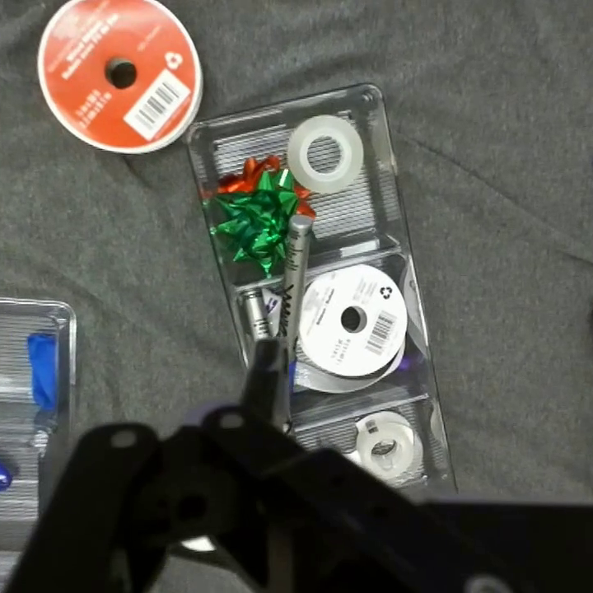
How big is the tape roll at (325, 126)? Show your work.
Physical size ≈ 5.3 cm
Edge pixels: (325, 115), (325, 192)
Apparent size = 192 − 115 = 77 px
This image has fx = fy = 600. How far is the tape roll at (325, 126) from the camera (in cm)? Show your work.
Depth = focal length × physical size ÷ apparent size = 600 × 5.3 ÷ 77 = 41.3 cm
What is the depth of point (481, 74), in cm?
44.0
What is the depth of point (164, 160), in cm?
43.2
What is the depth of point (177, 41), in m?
0.391
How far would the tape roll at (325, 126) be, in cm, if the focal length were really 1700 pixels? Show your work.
Depth = focal length × physical size ÷ apparent size = 1700 × 5.3 ÷ 77 = 117.0 cm
